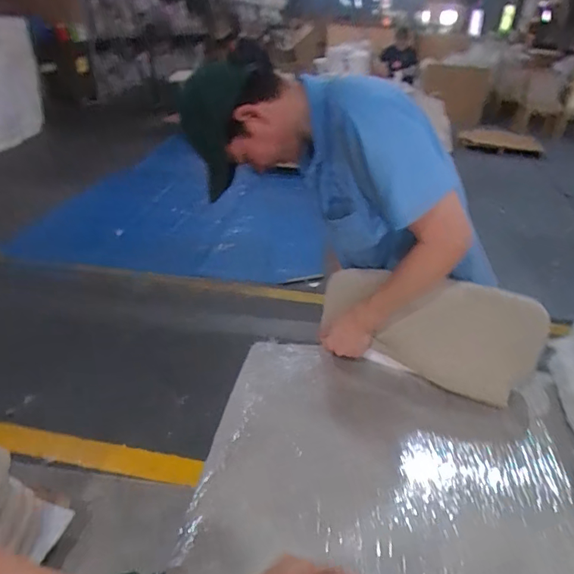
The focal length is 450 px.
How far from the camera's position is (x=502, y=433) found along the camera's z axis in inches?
34.28

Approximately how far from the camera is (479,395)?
0.891 meters

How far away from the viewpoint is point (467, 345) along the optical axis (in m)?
0.883

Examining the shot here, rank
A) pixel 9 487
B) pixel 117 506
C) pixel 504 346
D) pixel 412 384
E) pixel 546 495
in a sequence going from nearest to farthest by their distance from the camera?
pixel 546 495 < pixel 504 346 < pixel 412 384 < pixel 9 487 < pixel 117 506

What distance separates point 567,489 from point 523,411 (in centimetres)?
19.1

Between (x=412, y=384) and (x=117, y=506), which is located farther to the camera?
(x=117, y=506)

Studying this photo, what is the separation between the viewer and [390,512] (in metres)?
0.690

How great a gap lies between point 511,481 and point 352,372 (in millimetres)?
367

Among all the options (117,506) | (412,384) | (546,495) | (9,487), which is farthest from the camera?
(117,506)

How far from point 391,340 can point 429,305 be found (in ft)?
0.390

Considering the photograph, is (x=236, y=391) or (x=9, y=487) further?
(x=9, y=487)

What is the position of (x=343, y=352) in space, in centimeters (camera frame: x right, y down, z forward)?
(12.8, 14.7, 101.1)

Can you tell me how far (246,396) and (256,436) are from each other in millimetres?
97

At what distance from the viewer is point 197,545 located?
2.134 ft

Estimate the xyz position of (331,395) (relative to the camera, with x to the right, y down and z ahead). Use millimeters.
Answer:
(96, 235, 976)

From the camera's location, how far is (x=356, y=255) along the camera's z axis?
0.947 metres

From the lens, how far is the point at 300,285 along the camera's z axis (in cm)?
287.2

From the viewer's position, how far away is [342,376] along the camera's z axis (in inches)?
39.09

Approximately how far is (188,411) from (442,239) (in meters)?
1.606

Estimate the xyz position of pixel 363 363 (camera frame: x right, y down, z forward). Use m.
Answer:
(0.170, 0.170, 1.000)

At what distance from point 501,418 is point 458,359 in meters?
0.138

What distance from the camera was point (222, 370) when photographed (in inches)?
82.96

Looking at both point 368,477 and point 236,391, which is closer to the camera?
point 368,477
